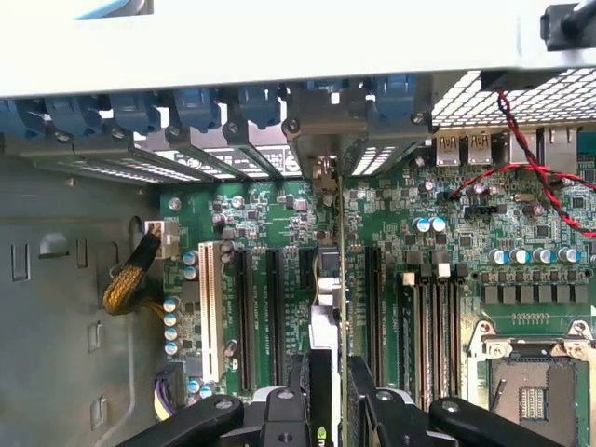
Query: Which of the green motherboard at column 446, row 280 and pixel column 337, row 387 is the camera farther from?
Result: The farther one is the green motherboard at column 446, row 280.
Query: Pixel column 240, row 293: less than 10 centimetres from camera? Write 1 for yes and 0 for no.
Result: 0
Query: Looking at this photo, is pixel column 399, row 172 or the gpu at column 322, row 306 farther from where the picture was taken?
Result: My answer is pixel column 399, row 172.
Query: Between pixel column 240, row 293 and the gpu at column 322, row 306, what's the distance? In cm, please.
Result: Somewhere around 8.5 centimetres.
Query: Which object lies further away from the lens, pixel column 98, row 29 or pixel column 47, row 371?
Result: Pixel column 47, row 371 is more distant.
